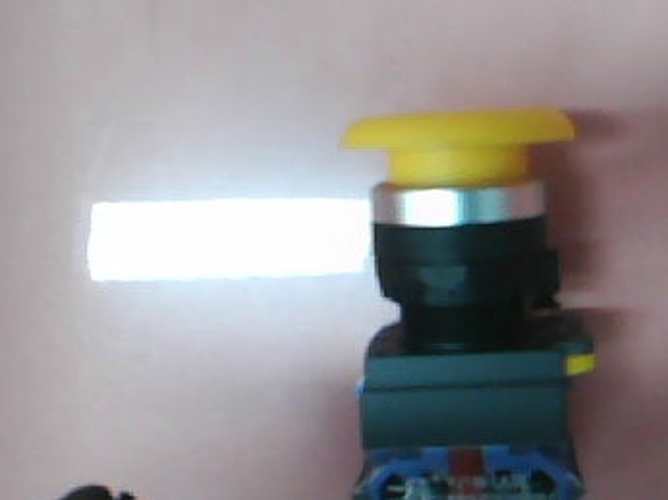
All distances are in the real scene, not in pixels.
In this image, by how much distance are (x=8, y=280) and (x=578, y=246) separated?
0.11m

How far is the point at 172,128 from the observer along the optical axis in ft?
0.61

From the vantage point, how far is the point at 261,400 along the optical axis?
0.19 meters

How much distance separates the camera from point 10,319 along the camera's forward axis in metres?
0.19

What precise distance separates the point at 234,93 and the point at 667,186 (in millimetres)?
83

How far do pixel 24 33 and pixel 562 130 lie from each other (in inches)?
4.21

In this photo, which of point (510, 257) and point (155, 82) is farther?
point (155, 82)

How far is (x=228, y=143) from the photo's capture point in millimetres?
186

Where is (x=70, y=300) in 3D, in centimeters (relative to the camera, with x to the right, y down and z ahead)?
(-5.1, 1.0, 19.2)

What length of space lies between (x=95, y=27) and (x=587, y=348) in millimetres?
111

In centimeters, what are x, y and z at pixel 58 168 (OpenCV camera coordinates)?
(-5.3, -1.5, 19.1)

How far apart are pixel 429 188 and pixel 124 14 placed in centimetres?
7.9

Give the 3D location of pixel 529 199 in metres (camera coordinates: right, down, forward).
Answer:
(0.030, -0.008, 0.144)

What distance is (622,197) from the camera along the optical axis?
17.4 cm

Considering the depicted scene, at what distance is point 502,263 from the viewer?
0.14 metres

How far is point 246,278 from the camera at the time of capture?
186mm

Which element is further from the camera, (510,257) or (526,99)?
(526,99)

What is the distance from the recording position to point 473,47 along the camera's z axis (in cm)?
17.7

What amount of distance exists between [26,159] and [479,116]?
0.314 ft

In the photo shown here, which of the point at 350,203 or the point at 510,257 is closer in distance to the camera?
the point at 510,257

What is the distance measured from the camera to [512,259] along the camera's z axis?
0.475 feet
